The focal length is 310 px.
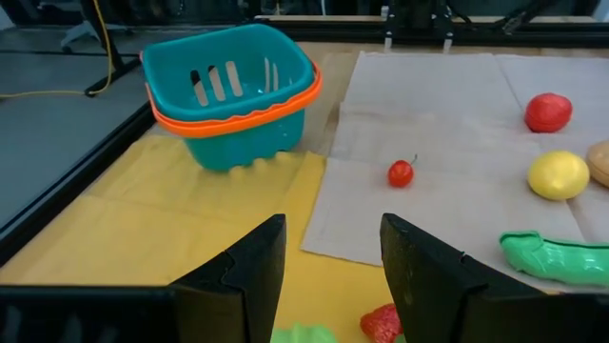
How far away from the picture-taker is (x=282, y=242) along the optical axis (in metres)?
0.093

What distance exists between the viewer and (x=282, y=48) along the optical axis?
14.37 inches

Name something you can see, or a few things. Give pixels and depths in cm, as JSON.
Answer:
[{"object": "strawberry", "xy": [381, 324], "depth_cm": 19.0}]

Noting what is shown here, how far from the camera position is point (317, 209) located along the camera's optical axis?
0.951 feet

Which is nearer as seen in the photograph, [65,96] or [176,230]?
[176,230]

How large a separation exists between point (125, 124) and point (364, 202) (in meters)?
0.320

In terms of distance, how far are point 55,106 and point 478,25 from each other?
2676mm

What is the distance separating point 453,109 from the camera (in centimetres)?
40.4

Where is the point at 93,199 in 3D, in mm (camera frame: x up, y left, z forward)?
(-26, 224, 321)

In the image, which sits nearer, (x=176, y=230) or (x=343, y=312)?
(x=343, y=312)

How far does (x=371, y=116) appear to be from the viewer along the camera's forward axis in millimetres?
403

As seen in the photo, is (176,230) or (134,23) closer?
(176,230)

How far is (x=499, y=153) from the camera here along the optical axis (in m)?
0.332

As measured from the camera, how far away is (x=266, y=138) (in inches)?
12.57

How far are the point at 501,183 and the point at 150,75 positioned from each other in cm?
36.1

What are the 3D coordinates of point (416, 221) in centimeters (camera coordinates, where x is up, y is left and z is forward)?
(-4.1, -9.6, 27.2)

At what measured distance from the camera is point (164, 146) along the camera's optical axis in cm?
38.2

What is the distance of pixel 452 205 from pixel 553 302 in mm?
266
